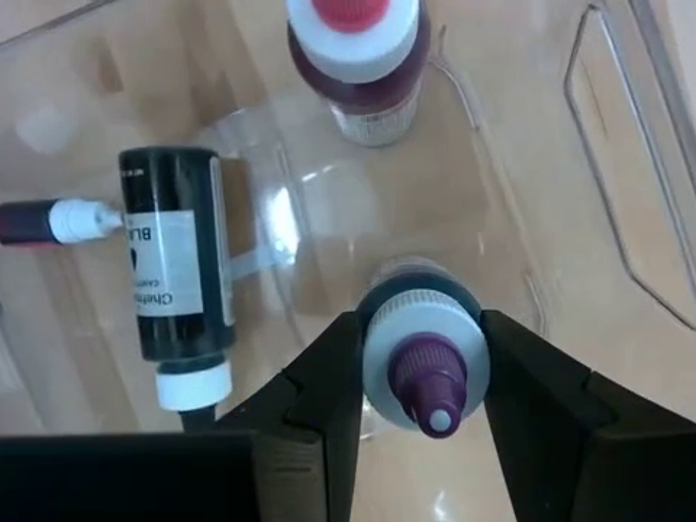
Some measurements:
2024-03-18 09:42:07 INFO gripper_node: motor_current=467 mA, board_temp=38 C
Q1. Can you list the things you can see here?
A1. There are four small dark bottles, a clear plastic tray or container, a pale wood-like surface and black gripper fingers.

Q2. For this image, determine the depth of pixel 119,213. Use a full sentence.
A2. Looking through the camera, pixel 119,213 is about 19.9 cm away.

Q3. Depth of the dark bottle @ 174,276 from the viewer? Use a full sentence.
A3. The dark bottle @ 174,276 lies at roughly 17.2 cm from the camera.

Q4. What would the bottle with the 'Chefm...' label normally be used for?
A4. Colouring food

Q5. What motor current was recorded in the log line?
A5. 467 mA

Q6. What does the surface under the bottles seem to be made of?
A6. It looks like clear plastic with a pale wood-like surface showing through.

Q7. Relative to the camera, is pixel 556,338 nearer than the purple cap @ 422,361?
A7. no

